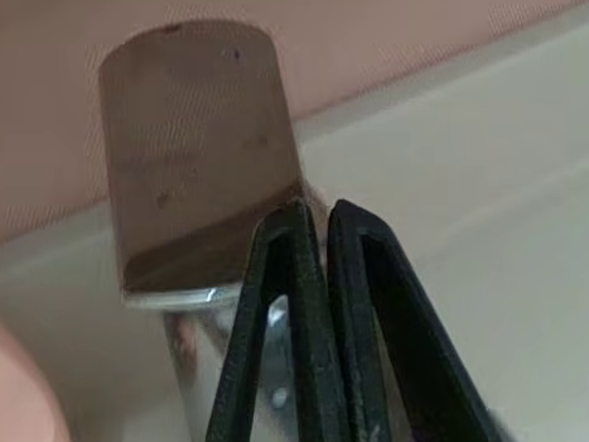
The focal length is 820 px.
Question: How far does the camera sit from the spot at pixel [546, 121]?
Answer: About 14.3 inches.

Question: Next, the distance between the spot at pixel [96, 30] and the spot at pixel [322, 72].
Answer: About 3.7 inches.

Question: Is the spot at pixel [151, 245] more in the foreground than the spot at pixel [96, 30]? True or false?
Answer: True.

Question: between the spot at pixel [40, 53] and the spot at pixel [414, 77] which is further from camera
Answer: The spot at pixel [414, 77].

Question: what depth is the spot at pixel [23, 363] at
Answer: About 8.9 inches.

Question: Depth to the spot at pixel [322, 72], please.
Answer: About 12.5 inches.

